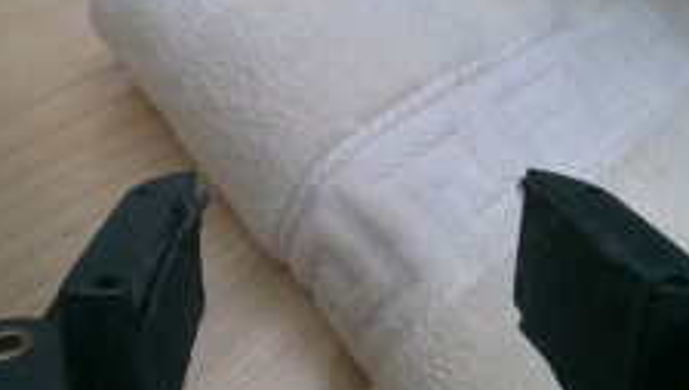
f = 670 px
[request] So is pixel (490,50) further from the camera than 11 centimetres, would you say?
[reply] Yes.
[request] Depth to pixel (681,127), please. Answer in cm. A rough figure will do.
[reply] Pixel (681,127) sits 20 centimetres from the camera.
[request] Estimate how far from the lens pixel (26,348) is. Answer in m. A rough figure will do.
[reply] Pixel (26,348) lies at roughly 0.06 metres from the camera.
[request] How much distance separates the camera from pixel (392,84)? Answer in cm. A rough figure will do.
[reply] Pixel (392,84) sits 18 centimetres from the camera.
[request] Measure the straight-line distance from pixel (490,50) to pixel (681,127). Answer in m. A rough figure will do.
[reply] In the real scene, pixel (490,50) and pixel (681,127) are separated by 0.06 metres, point to point.
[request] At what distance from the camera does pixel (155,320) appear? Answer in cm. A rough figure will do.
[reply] Measured from the camera, pixel (155,320) is 8 centimetres away.
